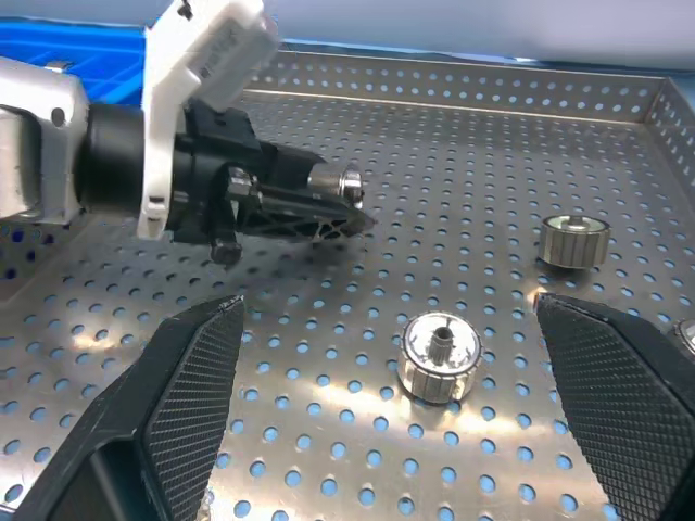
- I want to know how far the spot at pixel [315, 75] is from the camera. Answer in cm. Leave out the unit.
= 44.5
- The spot at pixel [193, 29] — depth? Answer in cm. Leave out the unit.
= 15.4
- What distance is the spot at pixel [245, 275] from the camera at? Answer in cm. Leave out the unit.
= 26.0
